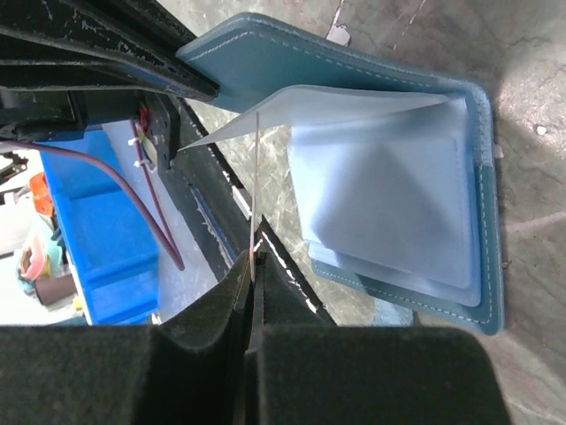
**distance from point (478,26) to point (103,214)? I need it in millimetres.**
572 millimetres

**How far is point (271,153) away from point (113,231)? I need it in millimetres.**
417 millimetres

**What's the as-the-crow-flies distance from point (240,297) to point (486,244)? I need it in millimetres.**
83 millimetres

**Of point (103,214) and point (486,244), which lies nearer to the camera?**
point (486,244)

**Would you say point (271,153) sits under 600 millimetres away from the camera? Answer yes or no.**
yes

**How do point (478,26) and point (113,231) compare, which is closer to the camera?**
point (478,26)

